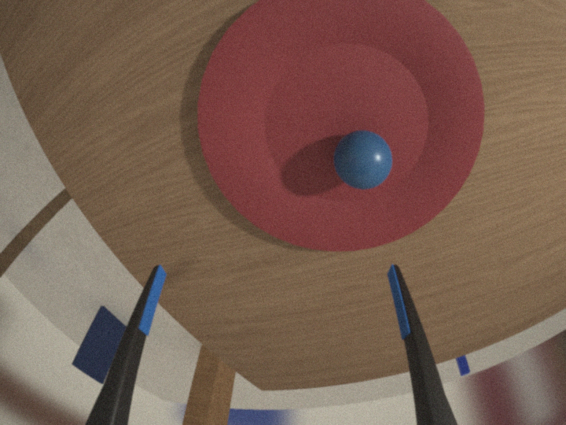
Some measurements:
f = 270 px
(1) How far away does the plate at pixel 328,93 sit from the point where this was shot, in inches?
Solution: 6.5 in
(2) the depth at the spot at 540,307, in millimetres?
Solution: 324 mm
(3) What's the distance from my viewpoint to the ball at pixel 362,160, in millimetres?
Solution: 152 mm
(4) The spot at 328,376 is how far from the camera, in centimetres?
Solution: 44.6 cm
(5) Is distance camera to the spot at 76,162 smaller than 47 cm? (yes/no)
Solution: yes
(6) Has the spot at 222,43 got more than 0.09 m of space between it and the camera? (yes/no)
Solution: yes
